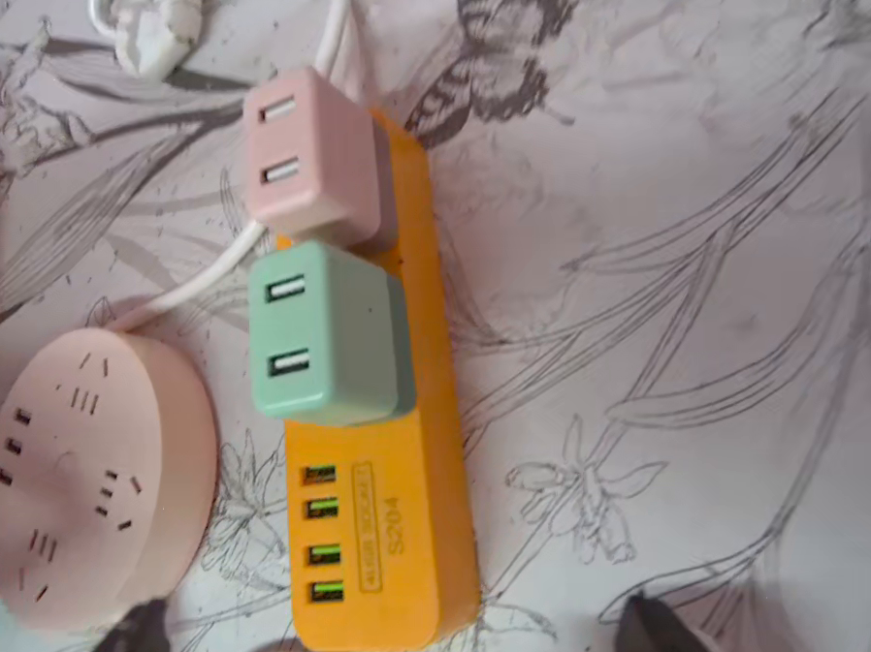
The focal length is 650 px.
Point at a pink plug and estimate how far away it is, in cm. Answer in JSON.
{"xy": [315, 194], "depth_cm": 17.3}
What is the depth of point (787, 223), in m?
0.183
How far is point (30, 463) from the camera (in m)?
0.271
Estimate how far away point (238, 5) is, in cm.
31.7
